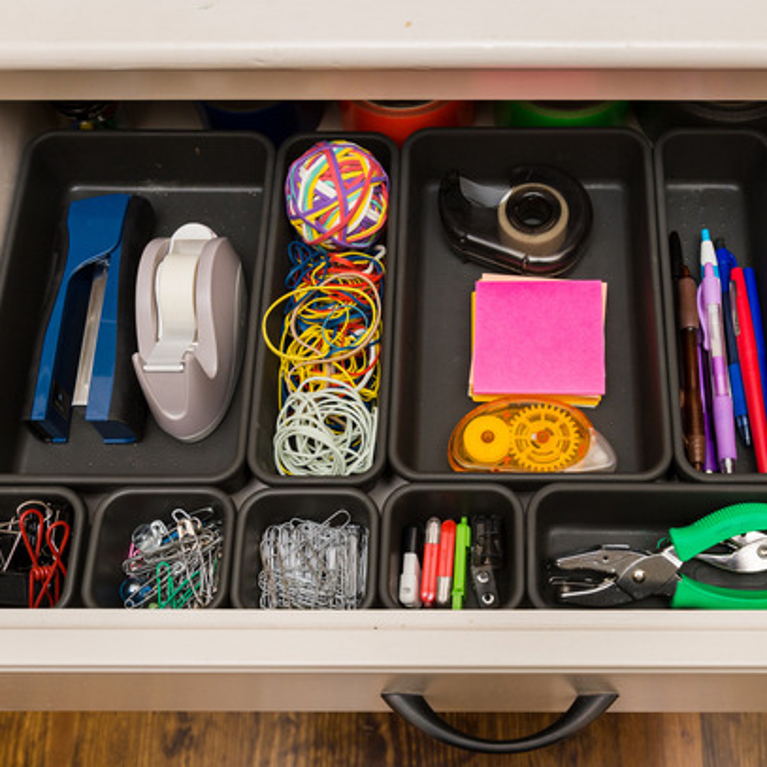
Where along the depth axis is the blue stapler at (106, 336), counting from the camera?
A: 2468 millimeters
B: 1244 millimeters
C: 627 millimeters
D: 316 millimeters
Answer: C
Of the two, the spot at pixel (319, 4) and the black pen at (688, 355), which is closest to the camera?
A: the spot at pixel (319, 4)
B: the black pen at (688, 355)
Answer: A
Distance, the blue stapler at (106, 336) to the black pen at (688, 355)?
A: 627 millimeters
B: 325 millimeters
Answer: B
